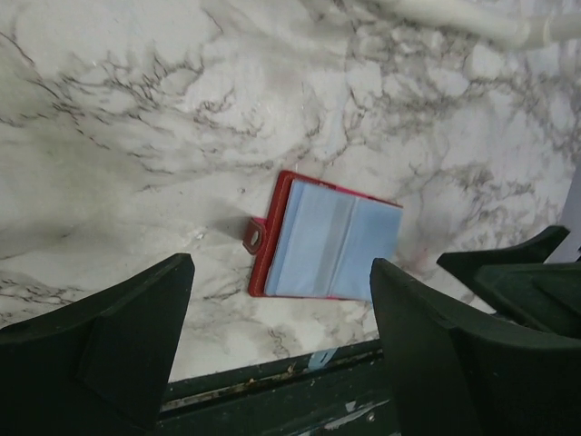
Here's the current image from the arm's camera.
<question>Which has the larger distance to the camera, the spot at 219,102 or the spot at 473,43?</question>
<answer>The spot at 473,43.</answer>
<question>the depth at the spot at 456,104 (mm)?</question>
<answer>386 mm.</answer>
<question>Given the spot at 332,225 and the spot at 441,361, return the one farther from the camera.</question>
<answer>The spot at 332,225.</answer>
